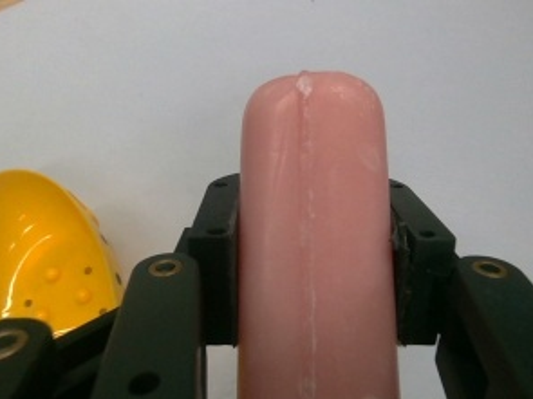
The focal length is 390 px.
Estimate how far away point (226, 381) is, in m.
0.202
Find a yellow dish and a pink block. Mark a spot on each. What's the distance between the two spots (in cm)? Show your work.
Yellow dish: at (22, 259), depth ≈ 19.6 cm
Pink block: at (318, 385), depth ≈ 7.3 cm
Offset in the image plane ≈ 13.7 cm
Depth offset = 19.6 - 7.3 = 12.3 cm
Straight-line distance = √(offset in the image plane² + depth offset²) = √(13.7² + 12.3²) = 18.4 cm
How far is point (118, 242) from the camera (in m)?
0.230
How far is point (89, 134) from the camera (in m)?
0.258
